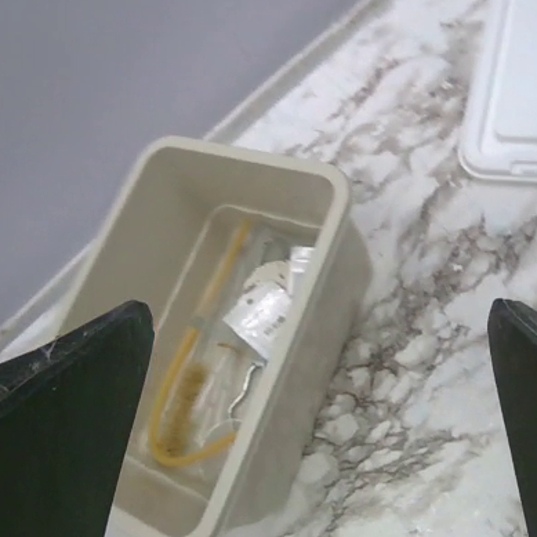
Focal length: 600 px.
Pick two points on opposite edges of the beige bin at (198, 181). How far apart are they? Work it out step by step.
Physical size ≈ 22.8 cm
Edges: (70, 294), (325, 390)
Apparent size = √((325 - 70)² + (390 - 294)²) = 272 px
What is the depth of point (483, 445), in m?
0.476
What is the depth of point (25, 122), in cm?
57.8
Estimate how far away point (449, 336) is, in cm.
52.0
